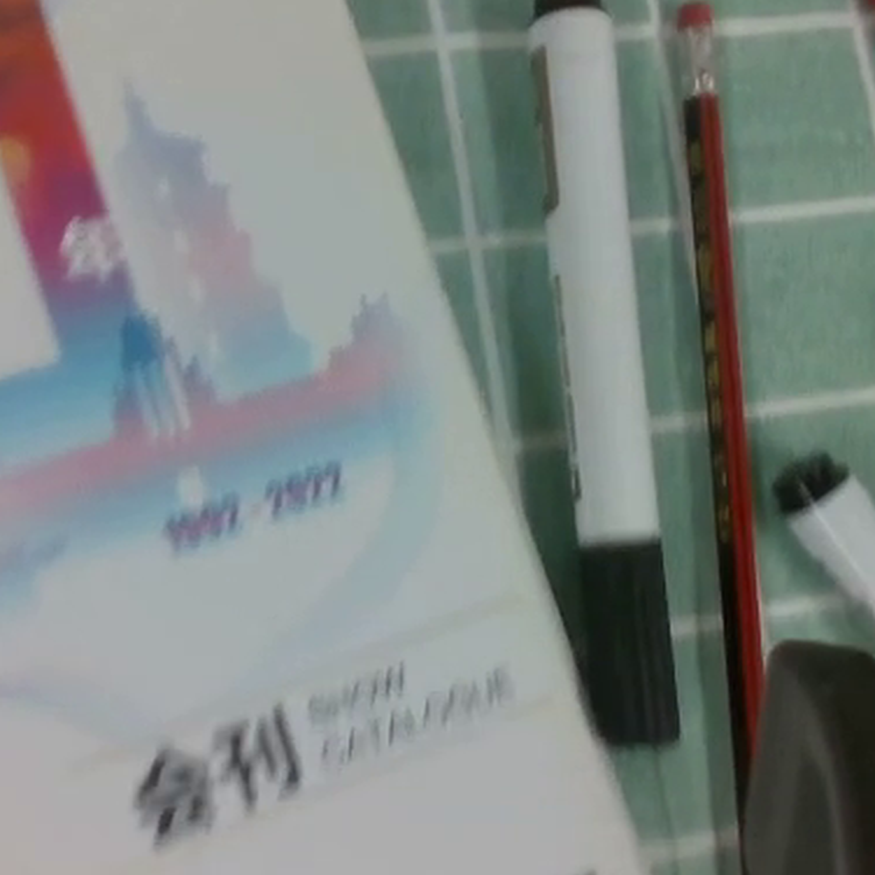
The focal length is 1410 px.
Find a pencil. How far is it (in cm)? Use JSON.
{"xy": [694, 19], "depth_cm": 29.0}
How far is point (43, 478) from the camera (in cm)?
22.8
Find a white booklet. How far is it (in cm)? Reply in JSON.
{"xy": [84, 629], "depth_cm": 22.6}
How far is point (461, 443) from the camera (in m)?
0.245
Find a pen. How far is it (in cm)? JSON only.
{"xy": [622, 641], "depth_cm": 25.2}
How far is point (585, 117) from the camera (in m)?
0.270
